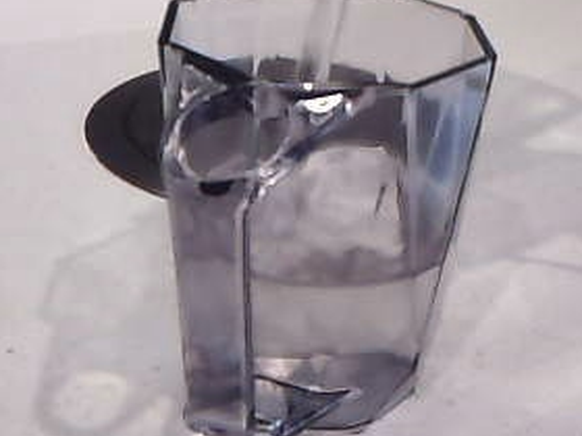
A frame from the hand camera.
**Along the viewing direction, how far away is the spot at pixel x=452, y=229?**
23.4 cm or so.

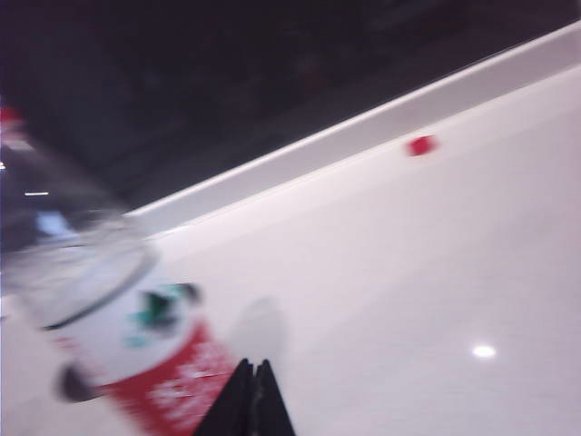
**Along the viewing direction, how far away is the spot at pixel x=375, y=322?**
29.2 cm or so.

